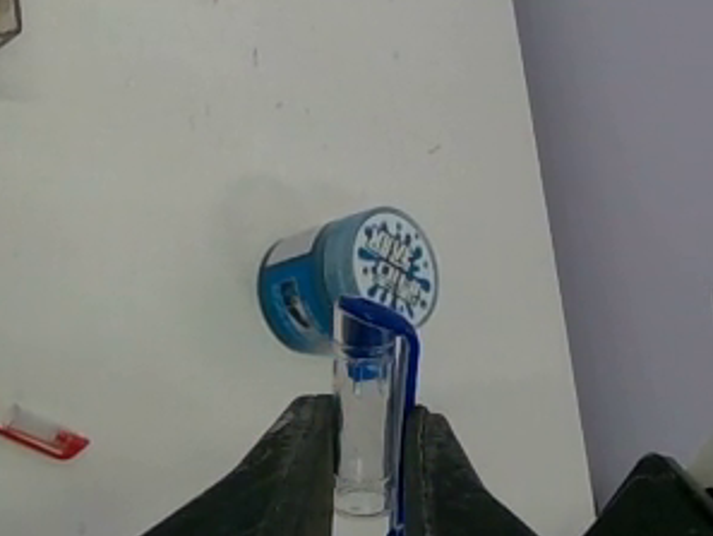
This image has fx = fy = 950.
Compare the depth of point [483, 532] and point [78, 505]; which is closer to the camera? point [483, 532]
For this image, determine the depth of point [63, 205]. 427 millimetres
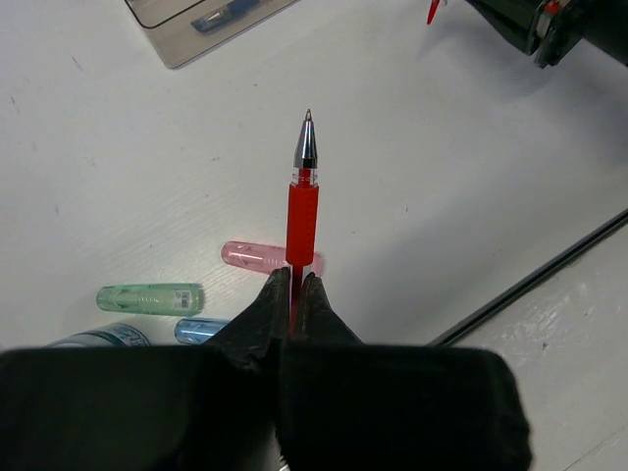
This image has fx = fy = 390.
For this image, determine the depth of point [454, 321]. 342 millimetres
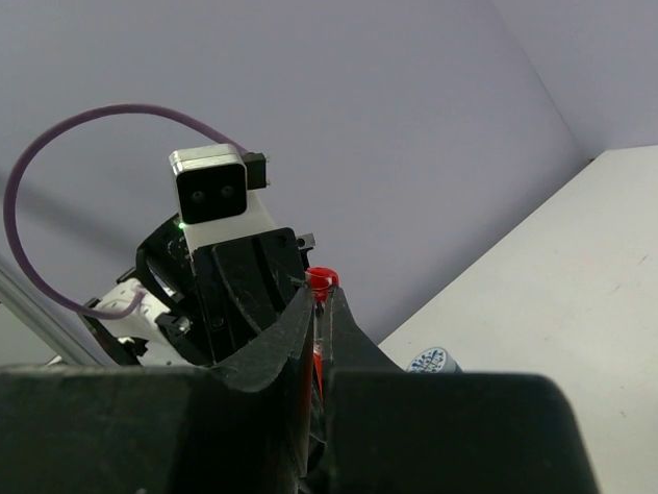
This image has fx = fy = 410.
For this image, determine the depth of point [108, 291]. 714 millimetres
